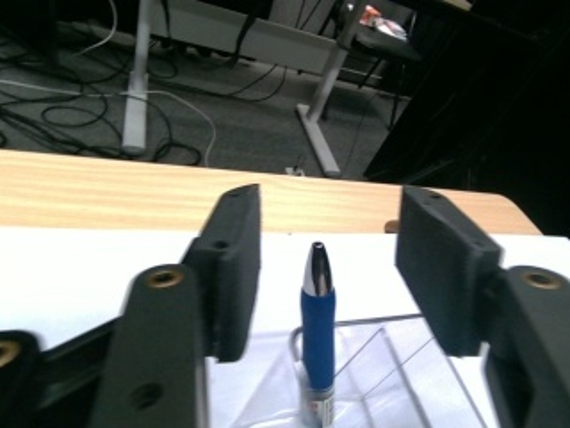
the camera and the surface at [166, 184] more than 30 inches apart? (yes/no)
no

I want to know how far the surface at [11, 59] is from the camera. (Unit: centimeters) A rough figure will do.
about 141 centimeters

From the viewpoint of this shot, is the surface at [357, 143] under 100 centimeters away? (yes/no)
no

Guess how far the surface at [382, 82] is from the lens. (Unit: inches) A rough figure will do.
about 91 inches

